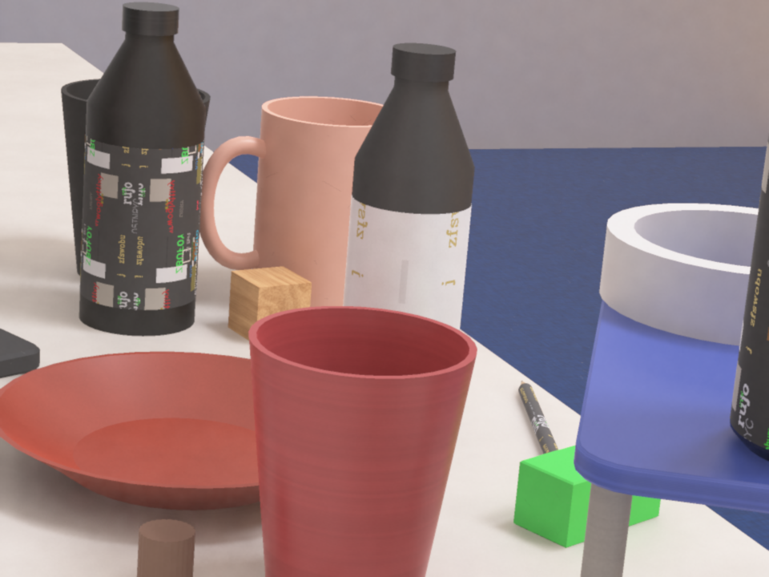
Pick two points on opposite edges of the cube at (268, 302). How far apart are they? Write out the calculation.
Actual size ~ 4.6 cm
Edge pixels: (229, 306), (310, 299)
Size in pixels = sqrt((310 - 229)**2 + (306 - 299)**2) = 81 px
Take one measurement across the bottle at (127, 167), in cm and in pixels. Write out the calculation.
Actual size ~ 6.3 cm
Edge pixels: (84, 166), (202, 171)
Size in pixels = sqrt((202 - 84)**2 + (171 - 166)**2) = 118 px
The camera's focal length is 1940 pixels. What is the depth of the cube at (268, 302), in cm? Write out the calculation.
Distance = focal length * actual size / size in pixels = 1940 * 4.6 / 81 = 110.2 cm
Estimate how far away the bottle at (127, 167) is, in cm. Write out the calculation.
Distance = focal length * actual size / size in pixels = 1940 * 6.3 / 118 = 103.6 cm
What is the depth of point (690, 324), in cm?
62.7
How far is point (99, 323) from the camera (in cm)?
105.1
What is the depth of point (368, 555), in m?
0.723
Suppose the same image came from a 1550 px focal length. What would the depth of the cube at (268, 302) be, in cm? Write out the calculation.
Distance = focal length * actual size / size in pixels = 1550 * 4.6 / 81 = 88.0 cm
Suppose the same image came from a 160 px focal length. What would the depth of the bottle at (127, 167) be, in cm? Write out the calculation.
Distance = focal length * actual size / size in pixels = 160 * 6.3 / 118 = 8.5 cm
